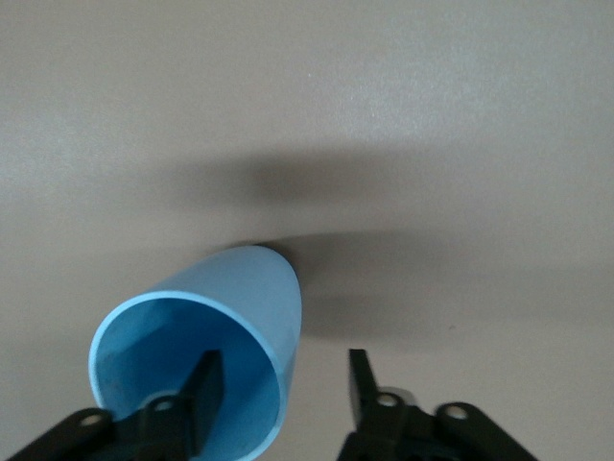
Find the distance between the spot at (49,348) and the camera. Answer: 27.8 centimeters
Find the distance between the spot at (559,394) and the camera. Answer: 23.2 centimeters
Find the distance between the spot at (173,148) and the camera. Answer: 22.9 centimeters
